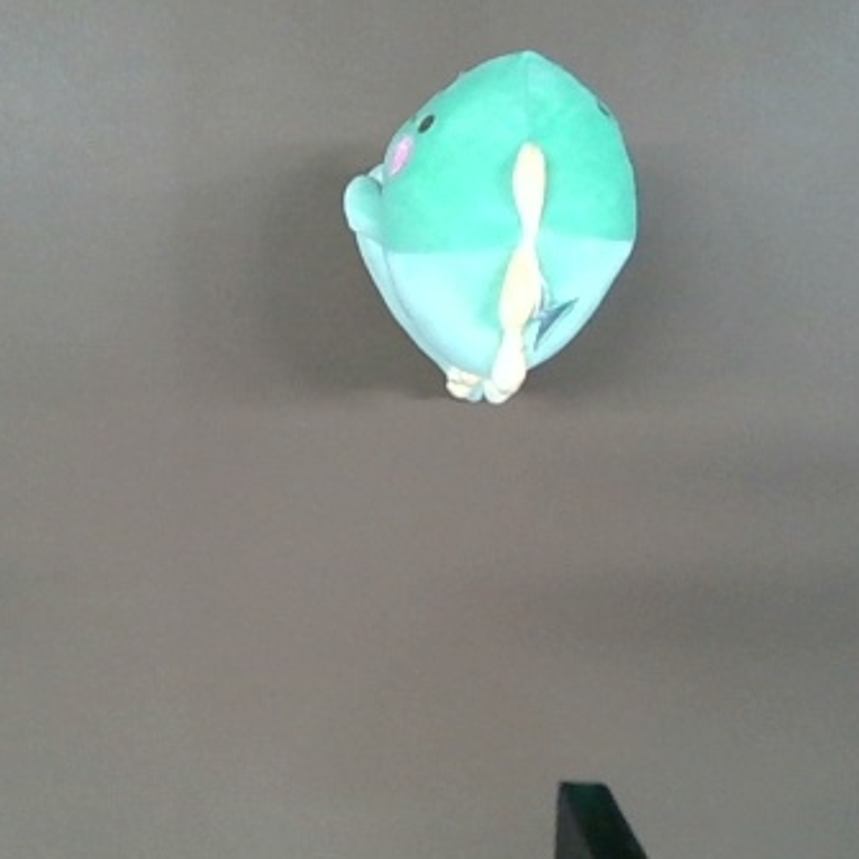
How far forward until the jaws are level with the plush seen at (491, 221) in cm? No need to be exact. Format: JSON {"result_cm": 22}
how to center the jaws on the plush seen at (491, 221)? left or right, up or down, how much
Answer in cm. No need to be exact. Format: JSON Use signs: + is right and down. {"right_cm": 7, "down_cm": -12}
